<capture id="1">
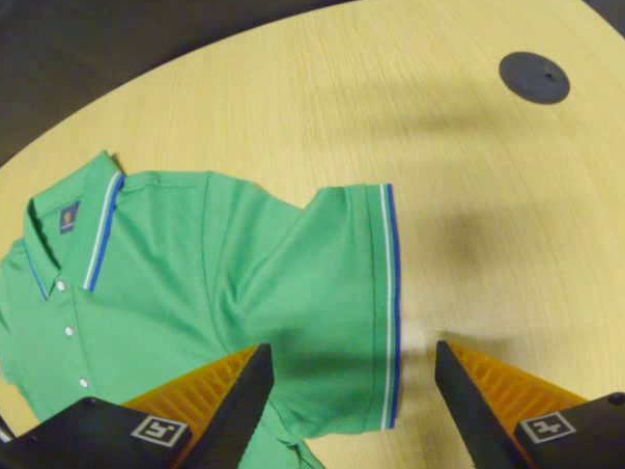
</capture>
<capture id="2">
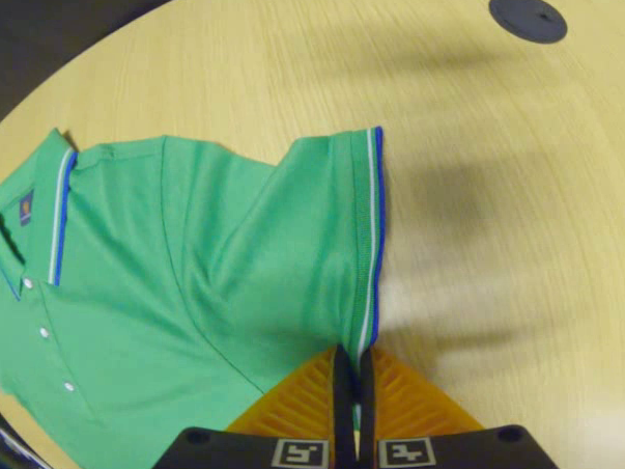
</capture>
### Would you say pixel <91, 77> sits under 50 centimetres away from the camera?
yes

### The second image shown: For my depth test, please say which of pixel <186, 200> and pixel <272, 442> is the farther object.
pixel <186, 200>

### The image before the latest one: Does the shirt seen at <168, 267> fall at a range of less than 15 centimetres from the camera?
no

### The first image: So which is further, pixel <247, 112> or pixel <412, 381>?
pixel <247, 112>

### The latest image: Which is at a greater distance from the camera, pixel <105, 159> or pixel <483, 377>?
pixel <105, 159>

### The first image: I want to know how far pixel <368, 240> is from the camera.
about 18.0 centimetres

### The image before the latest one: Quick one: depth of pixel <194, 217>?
about 21.2 centimetres

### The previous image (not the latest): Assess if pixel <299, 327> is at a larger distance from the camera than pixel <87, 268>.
no

